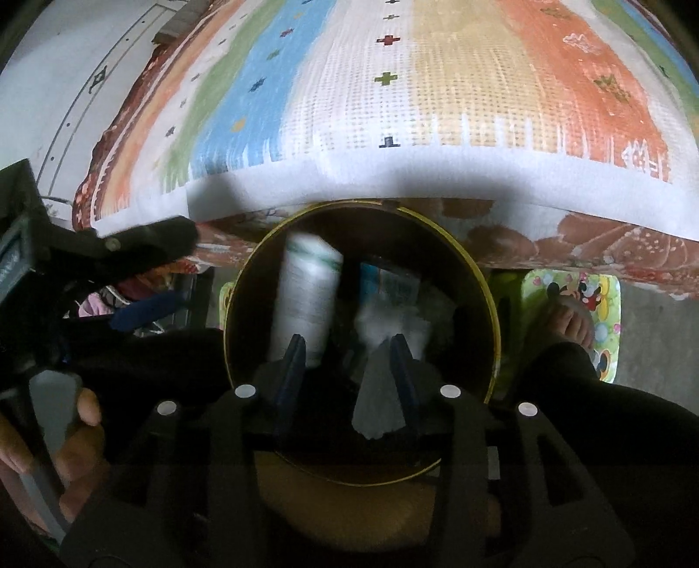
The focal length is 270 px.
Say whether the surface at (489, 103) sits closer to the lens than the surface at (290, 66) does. Yes
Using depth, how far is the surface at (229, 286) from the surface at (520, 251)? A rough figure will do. 60 cm
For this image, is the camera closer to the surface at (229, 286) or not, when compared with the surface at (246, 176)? No
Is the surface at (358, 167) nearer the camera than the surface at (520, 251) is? Yes
